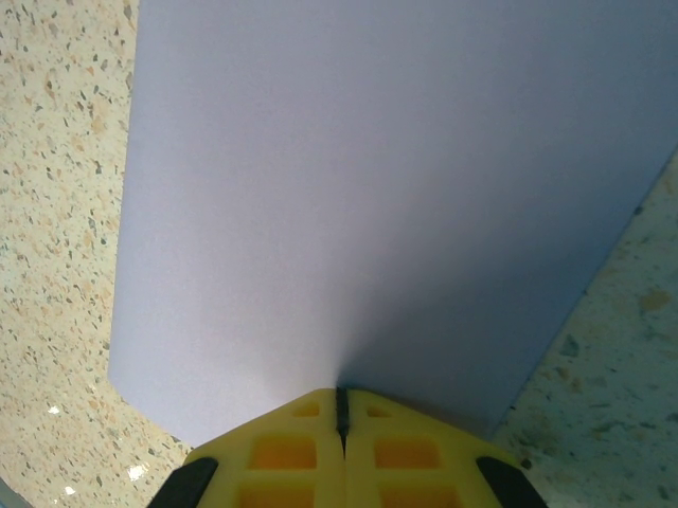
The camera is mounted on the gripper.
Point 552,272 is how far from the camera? approximately 6.5 centimetres
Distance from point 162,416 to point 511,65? approximately 13.2 centimetres
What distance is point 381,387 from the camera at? approximately 8.7 centimetres
